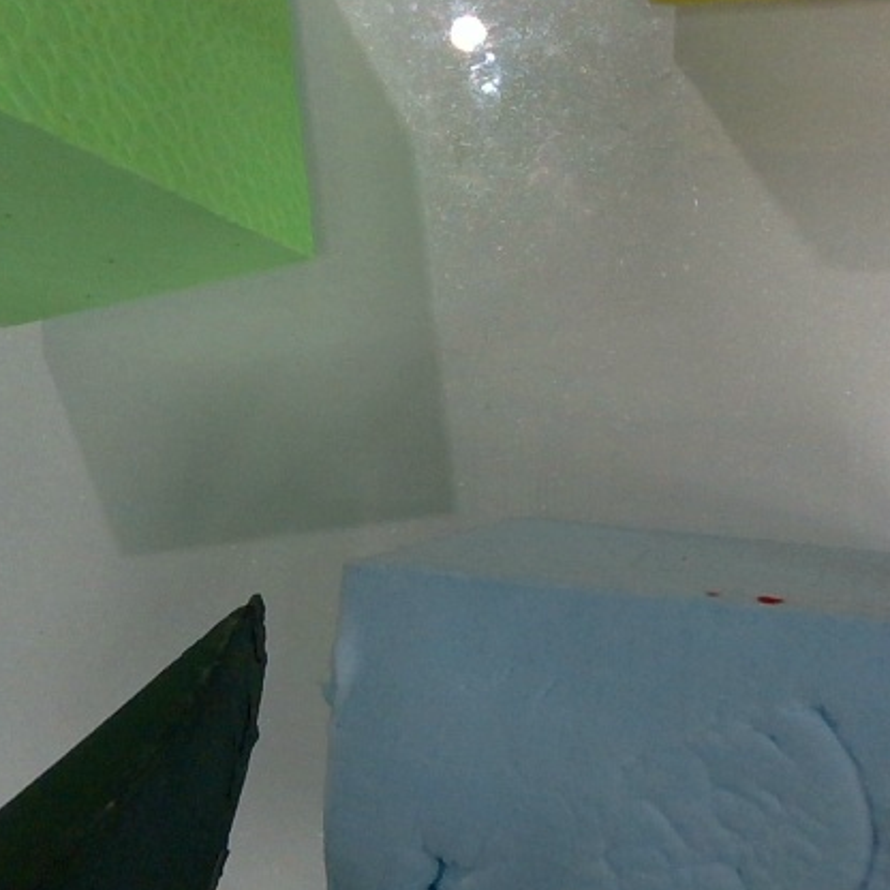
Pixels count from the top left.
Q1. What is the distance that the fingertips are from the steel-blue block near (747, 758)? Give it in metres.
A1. Close to 0.039 m.

